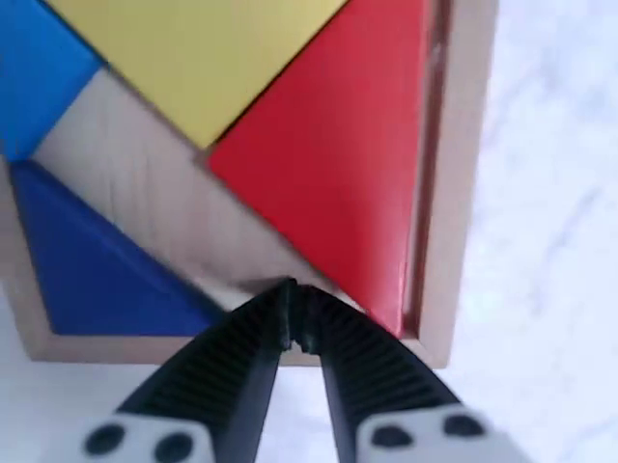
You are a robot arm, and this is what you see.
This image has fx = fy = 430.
The distance between the lens and the tray at (463,146) is 10.4cm.
The spot at (42,228) has a depth from the camera of 11.5cm.
The camera sees the spot at (540,255) at a depth of 11.6cm.
